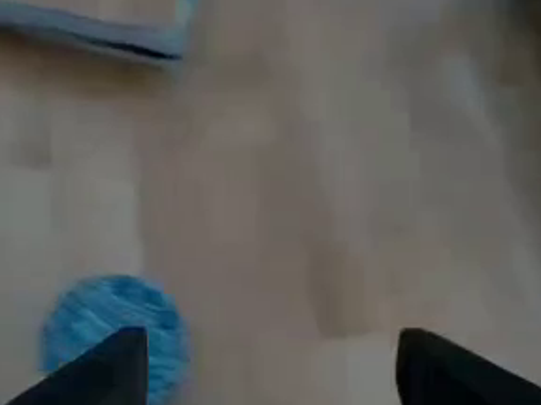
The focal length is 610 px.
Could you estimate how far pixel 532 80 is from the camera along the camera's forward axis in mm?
435

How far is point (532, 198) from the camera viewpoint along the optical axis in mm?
391

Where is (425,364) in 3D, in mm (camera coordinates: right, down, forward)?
(23, 25, 94)

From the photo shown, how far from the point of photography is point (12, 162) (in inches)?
12.34

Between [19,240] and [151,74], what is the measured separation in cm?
12.5

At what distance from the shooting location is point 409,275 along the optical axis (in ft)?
1.130

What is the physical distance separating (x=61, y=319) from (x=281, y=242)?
0.425 feet

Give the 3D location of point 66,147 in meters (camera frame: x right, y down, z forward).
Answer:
(-0.110, -0.029, 0.325)

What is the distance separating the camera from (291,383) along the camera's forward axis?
30.0cm

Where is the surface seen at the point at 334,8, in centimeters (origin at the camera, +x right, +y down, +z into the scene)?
(4.1, -12.6, 41.9)

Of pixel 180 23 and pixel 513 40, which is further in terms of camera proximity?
pixel 513 40

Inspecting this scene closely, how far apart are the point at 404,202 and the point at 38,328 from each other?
0.213 m

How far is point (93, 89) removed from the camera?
346 mm

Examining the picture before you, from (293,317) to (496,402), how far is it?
24.1 cm

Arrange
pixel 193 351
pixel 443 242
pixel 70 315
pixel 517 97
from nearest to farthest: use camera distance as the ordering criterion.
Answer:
pixel 70 315 → pixel 193 351 → pixel 443 242 → pixel 517 97

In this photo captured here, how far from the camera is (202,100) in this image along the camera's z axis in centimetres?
36.0

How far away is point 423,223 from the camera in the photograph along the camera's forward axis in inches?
14.24

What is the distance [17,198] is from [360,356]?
19.4cm

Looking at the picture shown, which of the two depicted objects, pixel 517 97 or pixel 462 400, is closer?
pixel 462 400

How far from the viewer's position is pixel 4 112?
1.067 feet

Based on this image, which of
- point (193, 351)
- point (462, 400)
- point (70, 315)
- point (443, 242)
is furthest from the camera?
point (443, 242)

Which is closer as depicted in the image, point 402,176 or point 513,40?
point 402,176

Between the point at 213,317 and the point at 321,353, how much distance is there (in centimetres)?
5.8
